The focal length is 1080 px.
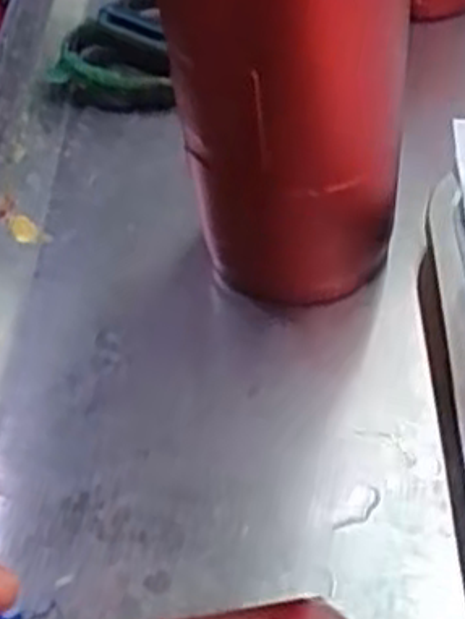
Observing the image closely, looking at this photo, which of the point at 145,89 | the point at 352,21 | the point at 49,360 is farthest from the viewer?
the point at 145,89

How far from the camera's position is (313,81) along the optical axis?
33.0 cm

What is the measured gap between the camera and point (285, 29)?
31.4cm

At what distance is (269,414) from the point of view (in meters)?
0.389

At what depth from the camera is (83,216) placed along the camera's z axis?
465 mm

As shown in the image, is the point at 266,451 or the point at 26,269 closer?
the point at 266,451

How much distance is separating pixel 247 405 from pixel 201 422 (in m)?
0.017

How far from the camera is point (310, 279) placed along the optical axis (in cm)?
41.3

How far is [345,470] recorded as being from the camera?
371 mm

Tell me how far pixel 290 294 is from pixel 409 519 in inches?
3.99

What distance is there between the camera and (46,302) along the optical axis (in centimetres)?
44.0

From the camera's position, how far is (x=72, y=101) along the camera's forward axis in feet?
1.689

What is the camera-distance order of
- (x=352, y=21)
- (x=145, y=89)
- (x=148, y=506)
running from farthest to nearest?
1. (x=145, y=89)
2. (x=148, y=506)
3. (x=352, y=21)

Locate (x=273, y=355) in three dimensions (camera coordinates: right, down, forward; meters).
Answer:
(0.015, 0.017, 0.407)

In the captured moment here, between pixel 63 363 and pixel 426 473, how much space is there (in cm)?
14.0

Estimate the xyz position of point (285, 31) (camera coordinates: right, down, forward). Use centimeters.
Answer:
(1.5, -8.2, 31.4)

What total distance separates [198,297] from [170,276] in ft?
0.052

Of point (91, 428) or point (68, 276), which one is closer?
point (91, 428)

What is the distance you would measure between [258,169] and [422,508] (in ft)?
0.412

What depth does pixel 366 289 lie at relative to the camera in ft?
1.407

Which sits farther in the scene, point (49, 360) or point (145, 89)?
point (145, 89)

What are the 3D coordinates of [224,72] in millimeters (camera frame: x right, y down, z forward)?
(-3, -75, 341)

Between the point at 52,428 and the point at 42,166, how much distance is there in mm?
143
